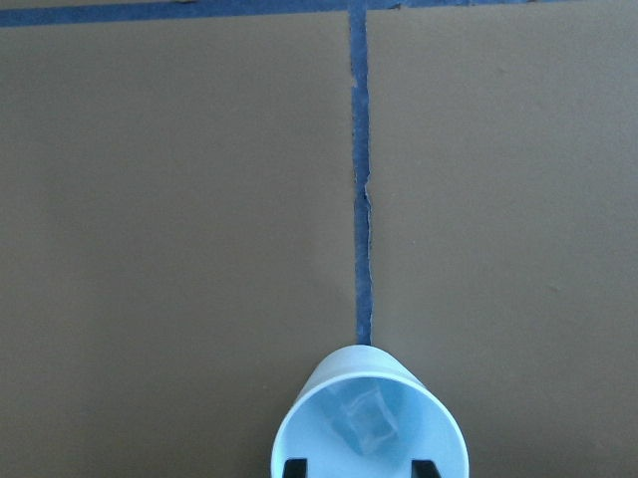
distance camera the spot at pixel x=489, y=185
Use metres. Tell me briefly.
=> Maybe 0.258 m.
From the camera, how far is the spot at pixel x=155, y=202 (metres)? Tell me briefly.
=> Looks like 0.263 m.
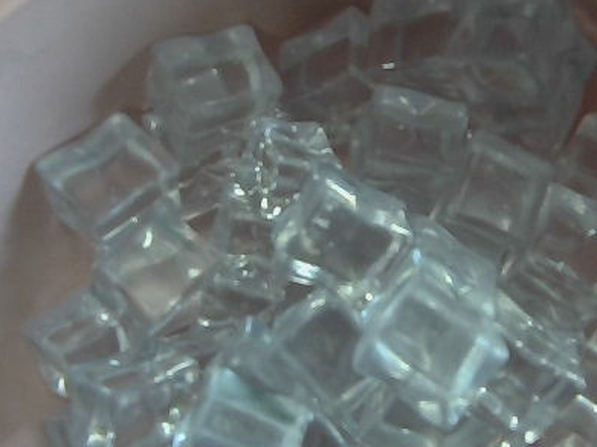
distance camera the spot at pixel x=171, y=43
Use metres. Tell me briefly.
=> Maybe 0.158 m.
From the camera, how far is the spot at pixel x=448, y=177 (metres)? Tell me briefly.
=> Looks like 0.156 m.
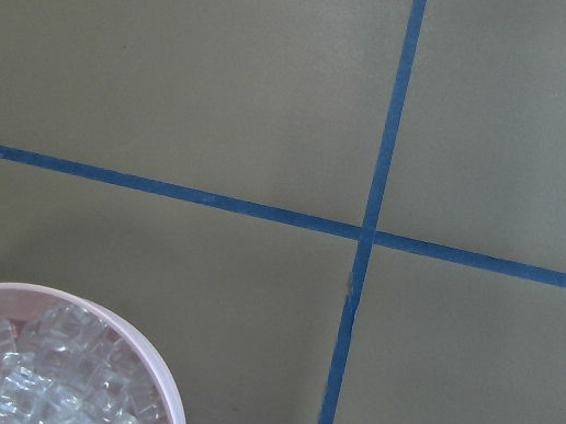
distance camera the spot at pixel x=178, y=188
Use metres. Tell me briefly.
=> Maybe 0.386 m.
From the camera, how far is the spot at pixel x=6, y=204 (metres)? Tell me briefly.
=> Looks like 0.400 m.
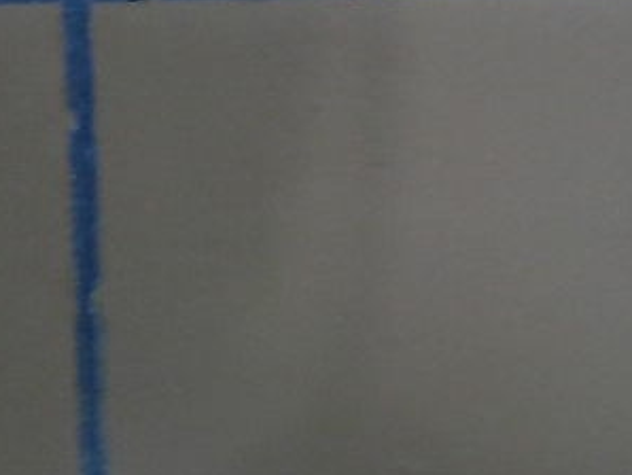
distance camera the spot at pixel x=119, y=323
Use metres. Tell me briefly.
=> Maybe 0.325 m.
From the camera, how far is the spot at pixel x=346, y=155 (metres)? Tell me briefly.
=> Looks like 0.318 m.
